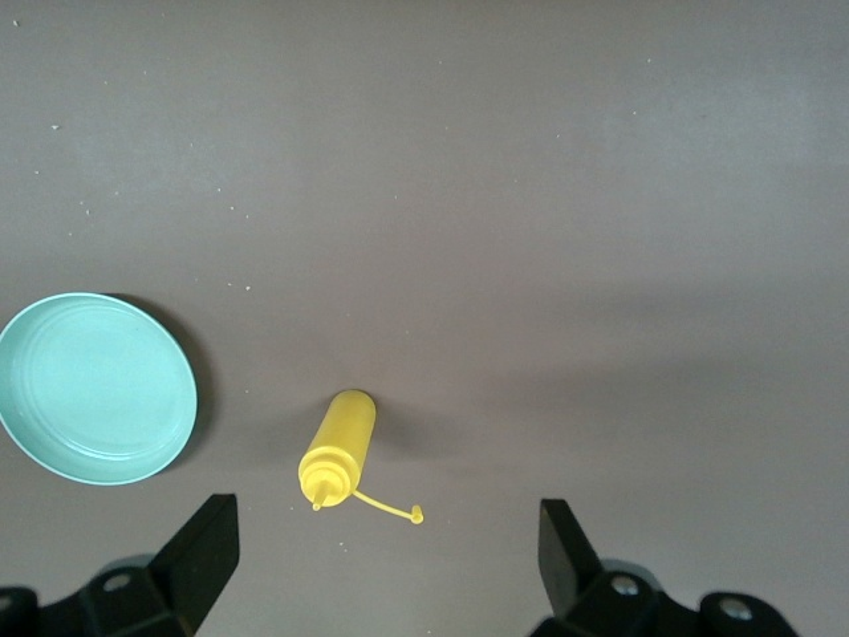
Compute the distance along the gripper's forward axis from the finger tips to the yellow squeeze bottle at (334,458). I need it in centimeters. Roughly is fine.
about 22 centimetres
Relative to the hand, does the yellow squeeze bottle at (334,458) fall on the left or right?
left
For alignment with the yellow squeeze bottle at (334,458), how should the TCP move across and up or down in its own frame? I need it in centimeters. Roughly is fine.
left 6 centimetres, down 7 centimetres
